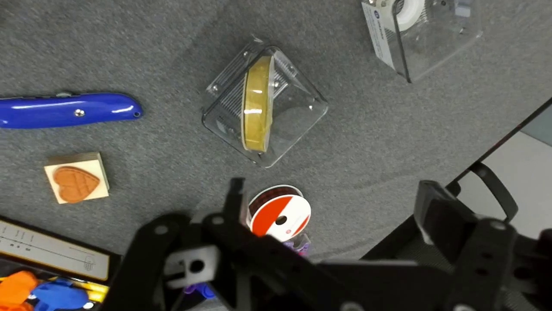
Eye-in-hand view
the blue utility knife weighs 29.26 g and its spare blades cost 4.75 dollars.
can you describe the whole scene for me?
it's a view looking down at a grey, fabric-like surface with small craft items and tools spread over it. some clear plastic containers, a knife and a stamp are lying around, with brightly coloured things in the bottom left corner. the dark gripper fills much of the bottom of the picture.
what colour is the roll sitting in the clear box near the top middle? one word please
yellow
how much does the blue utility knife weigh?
the blue utility knife weighs 29.26 g.
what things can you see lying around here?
utility knife, heart stamp, ribbon spools, clear plastic boxes
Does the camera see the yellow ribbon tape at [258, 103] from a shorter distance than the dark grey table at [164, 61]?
yes
